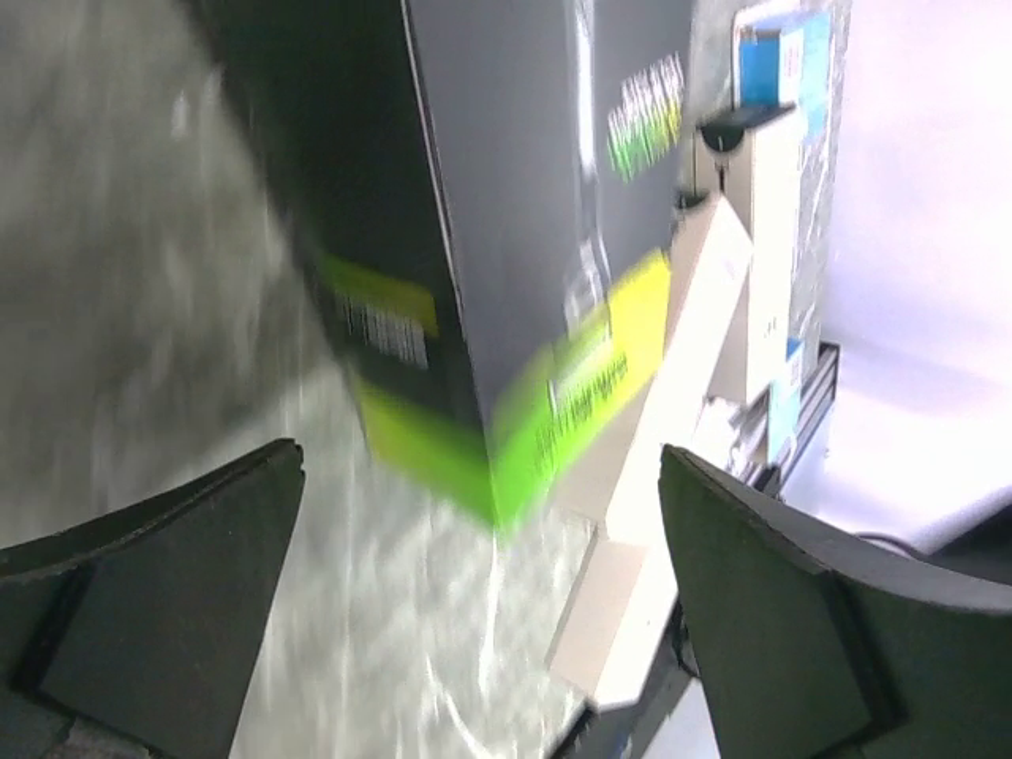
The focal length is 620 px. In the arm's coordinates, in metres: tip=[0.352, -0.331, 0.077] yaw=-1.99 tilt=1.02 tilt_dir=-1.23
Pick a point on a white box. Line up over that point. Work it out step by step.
White box: pixel (609, 486)
Where the gripper would land: (444, 445)
Offset right in the picture ≈ 0.125 m
Offset up in the picture ≈ -0.059 m
Picture right, in the arm's axes = (cos(yaw), sin(yaw)) = (cos(-1.99), sin(-1.99)) = (-0.407, -0.913)
Picture up, in the arm's axes = (-sin(yaw), cos(yaw)) = (0.913, -0.407)
Move = offset right · picture right + offset up · picture up = 0.125 · (-0.407, -0.913) + (-0.059) · (0.913, -0.407) = (-0.105, -0.090) m
New position = tip + move = (0.352, -0.331) + (-0.105, -0.090) = (0.247, -0.421) m
Length of the move = √((-0.105)² + (-0.090)²) = 0.138 m
Lined up to begin with (within 0.02 m)? 0.138 ≥ 0.02, so no
